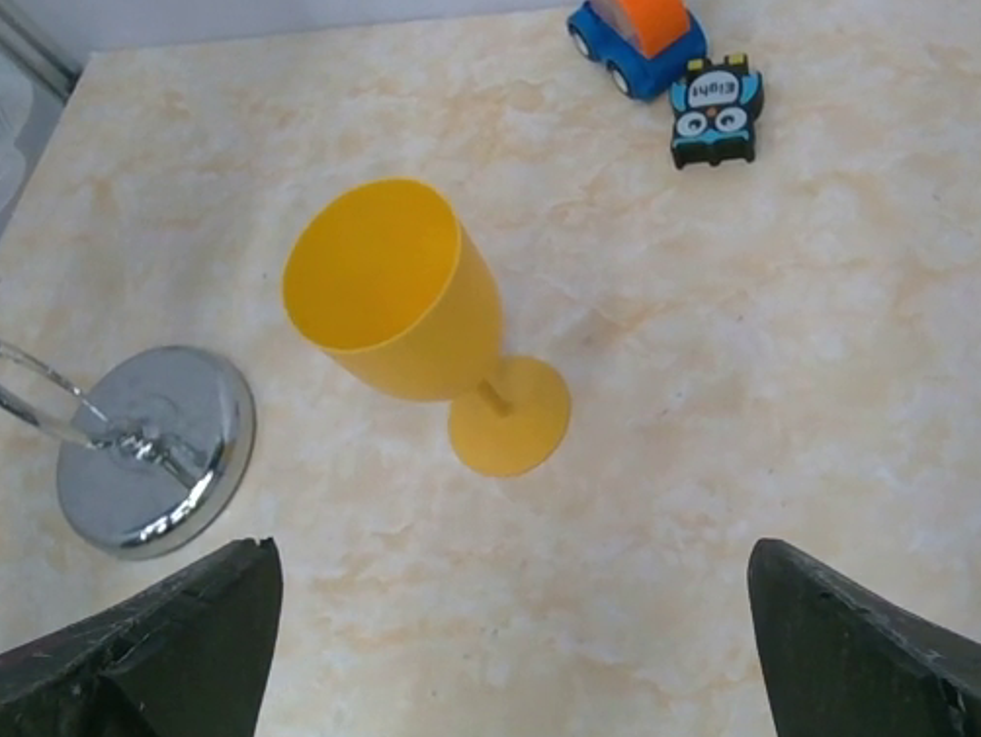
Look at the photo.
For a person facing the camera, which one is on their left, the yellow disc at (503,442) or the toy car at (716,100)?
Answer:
the toy car
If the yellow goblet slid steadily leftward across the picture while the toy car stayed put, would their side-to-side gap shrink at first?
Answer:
no
